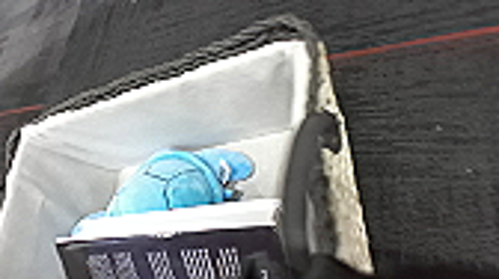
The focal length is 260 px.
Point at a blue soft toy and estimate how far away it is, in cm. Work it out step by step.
Location: (179, 182)
Edges: (122, 186), (252, 169)
Span in the image = √((252 - 122)² + (186 - 169)²) = 131 px
Actual span ≈ 16.2 cm
Distance from the camera = focal length × actual span / span in the image = 260 × 16.2 / 131 = 32.2 cm
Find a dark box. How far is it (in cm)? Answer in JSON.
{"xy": [164, 253], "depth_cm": 22.4}
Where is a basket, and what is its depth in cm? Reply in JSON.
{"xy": [185, 111], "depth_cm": 29.3}
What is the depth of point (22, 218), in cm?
31.3
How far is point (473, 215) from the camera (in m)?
0.242
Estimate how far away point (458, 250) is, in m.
0.239
